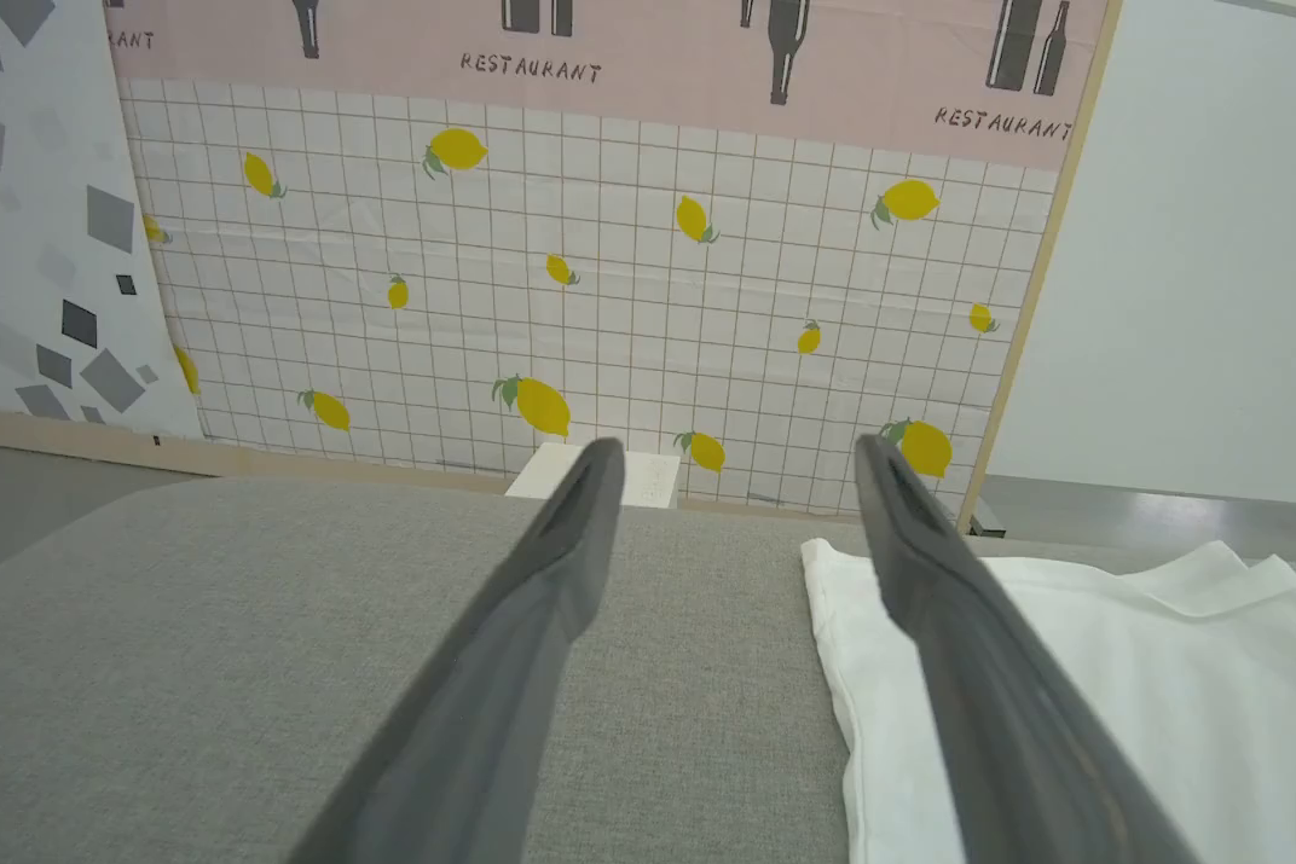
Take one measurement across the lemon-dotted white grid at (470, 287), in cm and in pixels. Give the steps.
Physical size ≈ 126.1 cm
Opposite edges: (157, 252), (1007, 348)
Apparent size = sqrt((1007 - 157)^2 + (348 - 252)^2) = 855 px
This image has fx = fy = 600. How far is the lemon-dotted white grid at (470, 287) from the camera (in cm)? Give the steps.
Distance from the camera = focal length * physical size / apparent size = 600 * 126.1 / 855 = 88.5 cm
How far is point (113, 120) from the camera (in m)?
0.770
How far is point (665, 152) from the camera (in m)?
0.774
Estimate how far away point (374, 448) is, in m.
0.991
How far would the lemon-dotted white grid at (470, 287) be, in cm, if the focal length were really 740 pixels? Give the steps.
Distance from the camera = focal length * physical size / apparent size = 740 * 126.1 / 855 = 109.1 cm
